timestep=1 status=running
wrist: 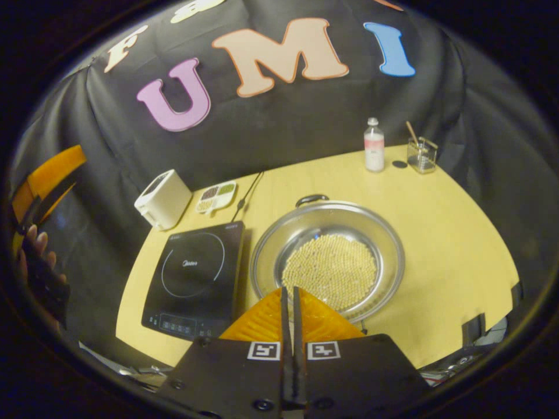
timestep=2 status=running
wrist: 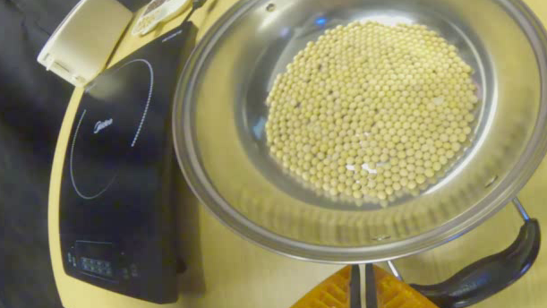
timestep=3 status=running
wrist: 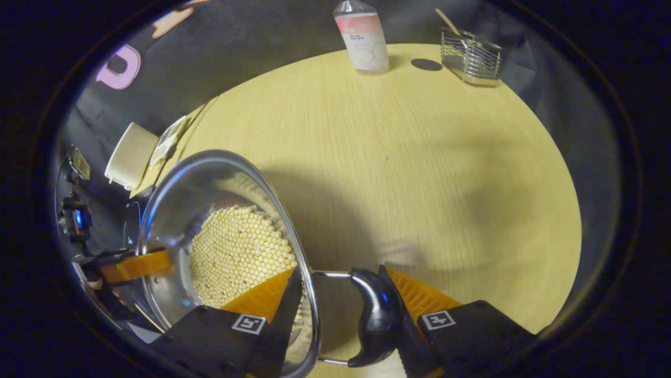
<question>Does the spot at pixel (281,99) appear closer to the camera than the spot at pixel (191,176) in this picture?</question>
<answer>No.</answer>
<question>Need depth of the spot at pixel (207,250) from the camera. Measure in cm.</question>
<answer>The spot at pixel (207,250) sits about 19.6 centimetres away.</answer>
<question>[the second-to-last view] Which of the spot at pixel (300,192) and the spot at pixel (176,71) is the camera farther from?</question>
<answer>Looks like the spot at pixel (176,71).</answer>
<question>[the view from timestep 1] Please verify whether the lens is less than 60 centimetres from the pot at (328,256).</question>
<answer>Yes.</answer>
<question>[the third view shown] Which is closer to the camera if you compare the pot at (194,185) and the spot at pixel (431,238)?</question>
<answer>The closer one is the spot at pixel (431,238).</answer>
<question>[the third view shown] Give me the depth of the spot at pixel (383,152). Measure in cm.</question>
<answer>Roughly 18.6 centimetres from the viewpoint.</answer>
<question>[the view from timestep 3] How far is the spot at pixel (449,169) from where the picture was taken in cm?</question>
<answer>Around 16.0 centimetres.</answer>
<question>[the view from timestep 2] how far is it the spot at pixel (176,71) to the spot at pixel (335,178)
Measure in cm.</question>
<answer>Around 21.4 centimetres, point to point.</answer>
